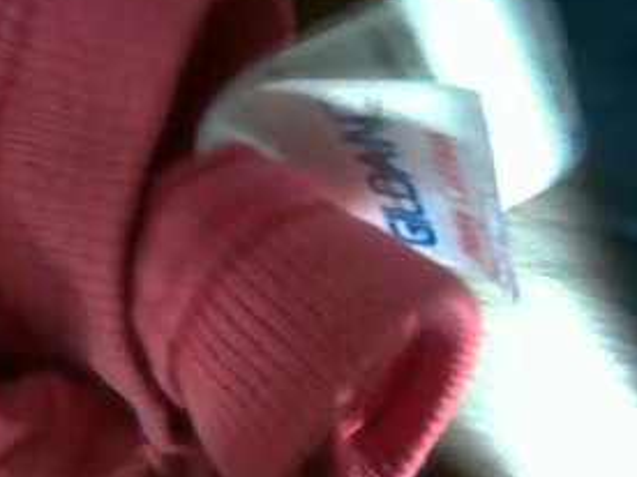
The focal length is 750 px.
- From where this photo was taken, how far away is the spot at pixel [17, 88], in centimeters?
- 8.4 centimeters
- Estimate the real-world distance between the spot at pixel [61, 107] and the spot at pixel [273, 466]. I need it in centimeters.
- 4.7 centimeters
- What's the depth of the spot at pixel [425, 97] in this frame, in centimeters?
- 9.0 centimeters
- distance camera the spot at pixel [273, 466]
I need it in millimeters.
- 80 millimeters
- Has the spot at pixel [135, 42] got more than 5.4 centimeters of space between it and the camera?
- Yes
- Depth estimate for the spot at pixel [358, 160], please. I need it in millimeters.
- 94 millimeters
